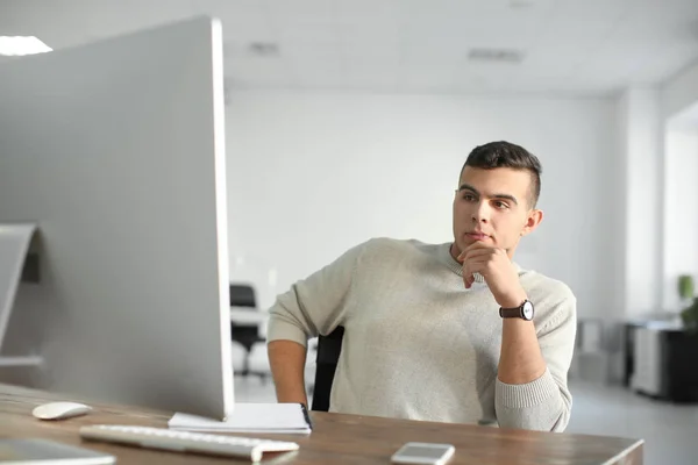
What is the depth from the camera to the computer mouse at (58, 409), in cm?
124.8
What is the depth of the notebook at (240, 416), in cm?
119.1
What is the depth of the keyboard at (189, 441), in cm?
103.6
